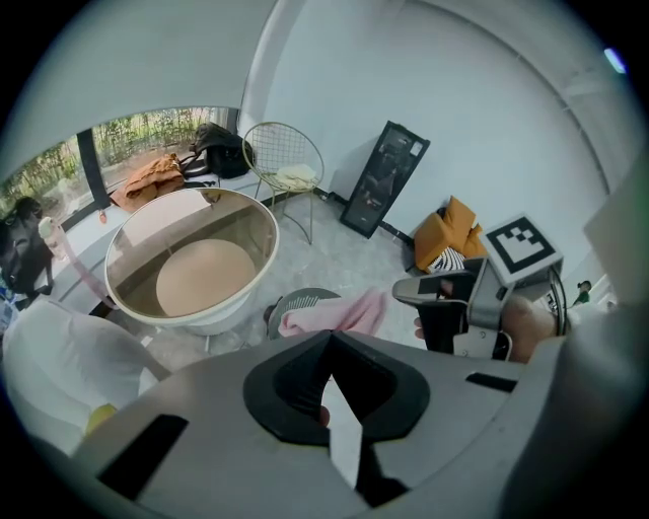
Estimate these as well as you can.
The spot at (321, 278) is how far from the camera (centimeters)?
I'd estimate 101 cm.
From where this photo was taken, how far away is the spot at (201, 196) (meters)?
0.55 m.
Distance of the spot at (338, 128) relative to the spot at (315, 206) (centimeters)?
Somewhere around 91 cm.
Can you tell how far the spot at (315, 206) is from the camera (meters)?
Roughly 1.64 m from the viewpoint.
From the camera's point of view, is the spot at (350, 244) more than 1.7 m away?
no
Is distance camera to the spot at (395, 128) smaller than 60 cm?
no
